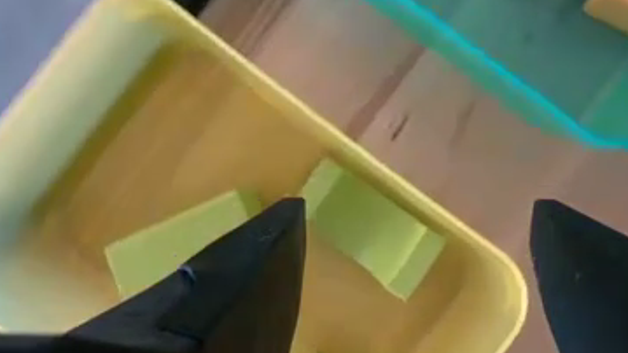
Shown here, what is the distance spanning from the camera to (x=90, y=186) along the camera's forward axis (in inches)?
10.69

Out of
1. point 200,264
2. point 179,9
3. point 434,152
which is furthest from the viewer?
point 434,152

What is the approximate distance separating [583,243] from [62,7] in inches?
49.57

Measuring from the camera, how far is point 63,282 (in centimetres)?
26.5

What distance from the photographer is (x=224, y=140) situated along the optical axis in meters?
0.26

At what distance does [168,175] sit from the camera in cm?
26.8

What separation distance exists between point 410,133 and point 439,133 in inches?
0.53

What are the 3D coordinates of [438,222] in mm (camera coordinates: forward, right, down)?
(230, 51, 19)

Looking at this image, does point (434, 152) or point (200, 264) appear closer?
point (200, 264)

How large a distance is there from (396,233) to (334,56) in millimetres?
85

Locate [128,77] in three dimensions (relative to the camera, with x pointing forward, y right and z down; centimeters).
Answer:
(25.2, -7.9, -4.3)

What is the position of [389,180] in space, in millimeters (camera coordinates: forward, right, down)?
(216, 29, 1)

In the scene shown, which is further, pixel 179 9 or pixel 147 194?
pixel 147 194

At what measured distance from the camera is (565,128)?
0.637 feet

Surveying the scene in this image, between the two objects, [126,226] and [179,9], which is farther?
[126,226]

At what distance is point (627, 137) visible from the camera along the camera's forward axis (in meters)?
0.19

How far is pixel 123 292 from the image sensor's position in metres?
0.24

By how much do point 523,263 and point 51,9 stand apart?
1.17 meters

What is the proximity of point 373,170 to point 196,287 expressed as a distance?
17.1 centimetres

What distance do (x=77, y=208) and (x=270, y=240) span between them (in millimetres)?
211

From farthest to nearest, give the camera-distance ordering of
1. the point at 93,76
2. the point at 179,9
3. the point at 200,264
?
the point at 93,76, the point at 179,9, the point at 200,264

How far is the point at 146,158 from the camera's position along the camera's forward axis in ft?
0.88

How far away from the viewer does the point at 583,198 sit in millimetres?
245
